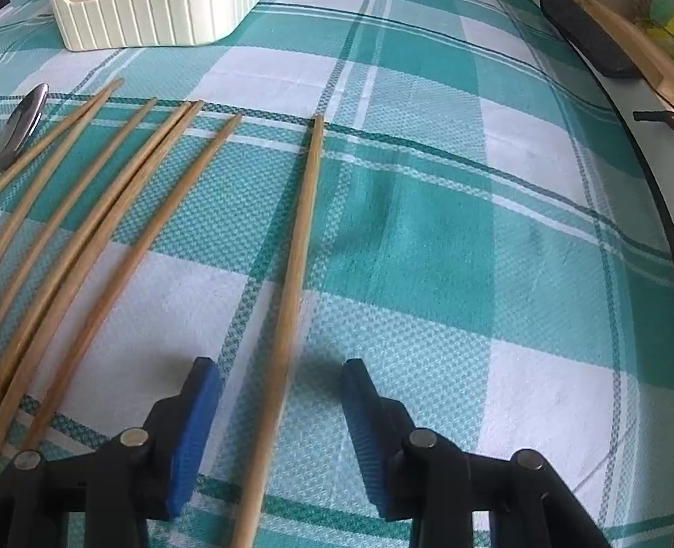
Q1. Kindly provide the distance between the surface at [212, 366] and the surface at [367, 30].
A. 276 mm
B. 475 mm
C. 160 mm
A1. A. 276 mm

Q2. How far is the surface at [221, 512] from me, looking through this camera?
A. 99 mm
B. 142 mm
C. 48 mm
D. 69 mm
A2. A. 99 mm

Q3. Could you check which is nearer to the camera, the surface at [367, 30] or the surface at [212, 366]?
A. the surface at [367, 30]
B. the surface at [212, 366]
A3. B. the surface at [212, 366]

